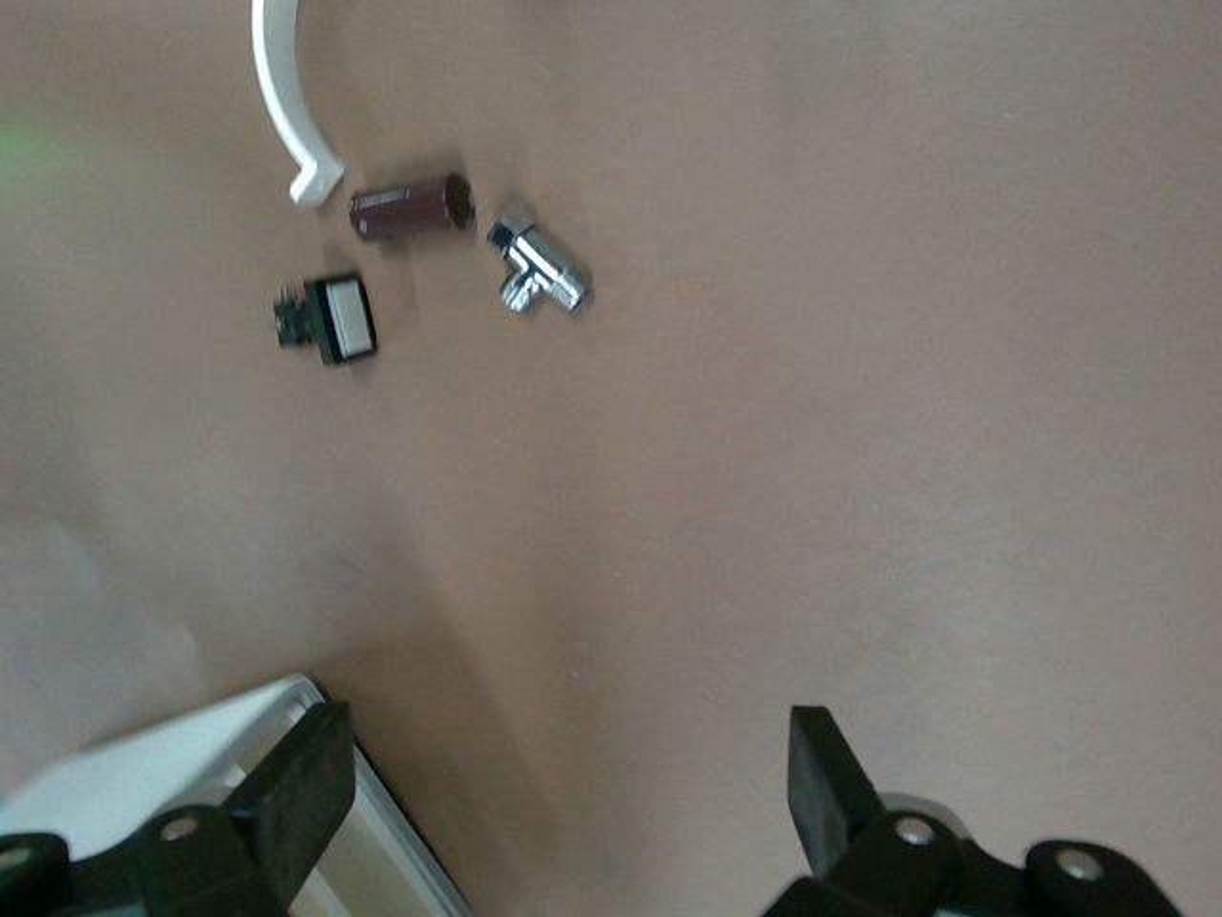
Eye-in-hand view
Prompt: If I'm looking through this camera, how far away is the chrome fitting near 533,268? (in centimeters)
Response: ~38.3 cm

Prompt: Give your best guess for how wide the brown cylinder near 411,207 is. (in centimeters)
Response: ~2.6 cm

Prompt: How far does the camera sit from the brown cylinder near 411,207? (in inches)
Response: ~15.2 in

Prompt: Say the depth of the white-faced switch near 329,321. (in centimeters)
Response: ~41.8 cm

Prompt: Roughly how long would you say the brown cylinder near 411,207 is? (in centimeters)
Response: ~6.7 cm

